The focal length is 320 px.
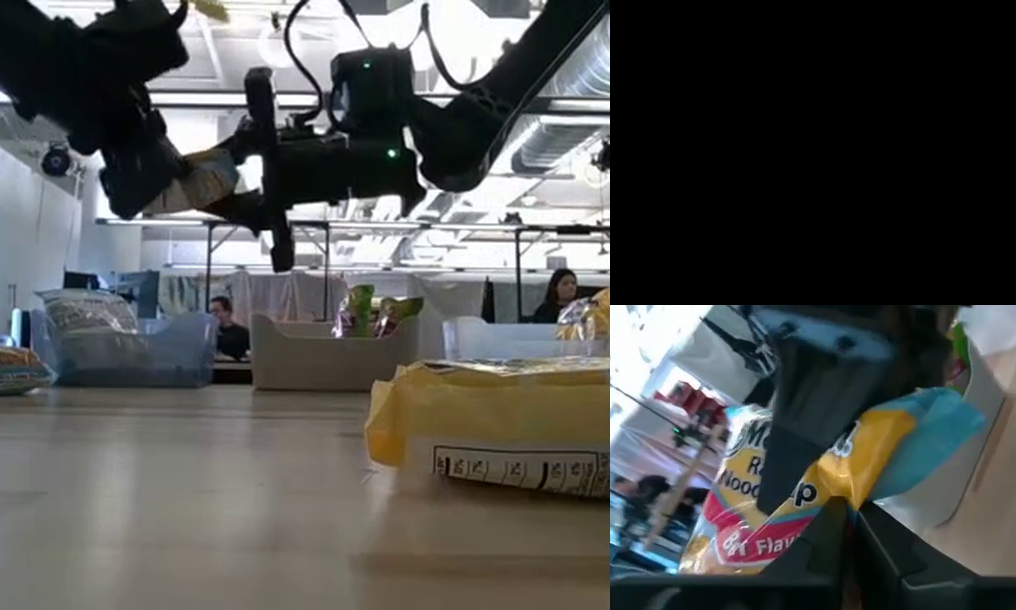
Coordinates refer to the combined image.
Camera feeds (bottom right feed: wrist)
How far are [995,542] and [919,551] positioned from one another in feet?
0.803

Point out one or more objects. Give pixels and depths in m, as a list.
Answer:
- packet (851, 495): 0.096 m

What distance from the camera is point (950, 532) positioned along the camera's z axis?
30.8 cm

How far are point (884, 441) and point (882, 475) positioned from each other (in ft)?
0.034

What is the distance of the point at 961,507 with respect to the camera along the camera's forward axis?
314mm

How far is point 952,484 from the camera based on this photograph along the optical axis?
306 millimetres

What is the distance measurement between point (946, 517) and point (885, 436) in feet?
0.825

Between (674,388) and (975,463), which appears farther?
(674,388)

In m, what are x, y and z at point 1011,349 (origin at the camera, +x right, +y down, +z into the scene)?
(0.244, -0.132, 0.381)

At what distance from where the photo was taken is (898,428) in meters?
0.097

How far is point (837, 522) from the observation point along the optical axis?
0.271ft

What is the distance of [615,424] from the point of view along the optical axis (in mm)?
3667

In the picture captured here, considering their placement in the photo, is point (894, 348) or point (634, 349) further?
point (634, 349)

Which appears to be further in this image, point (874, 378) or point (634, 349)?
point (634, 349)

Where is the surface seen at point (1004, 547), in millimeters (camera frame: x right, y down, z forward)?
(159, 74, 258)

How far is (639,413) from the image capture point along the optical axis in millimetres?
3702

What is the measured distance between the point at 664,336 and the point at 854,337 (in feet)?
15.268

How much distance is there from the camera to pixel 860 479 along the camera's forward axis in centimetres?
9.4
